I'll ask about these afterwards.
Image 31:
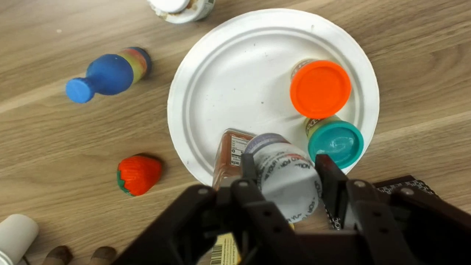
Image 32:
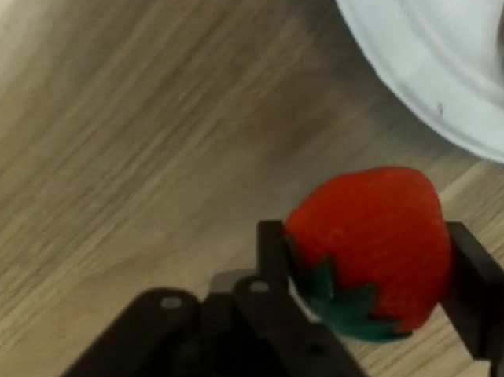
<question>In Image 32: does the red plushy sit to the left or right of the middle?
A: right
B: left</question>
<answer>A</answer>
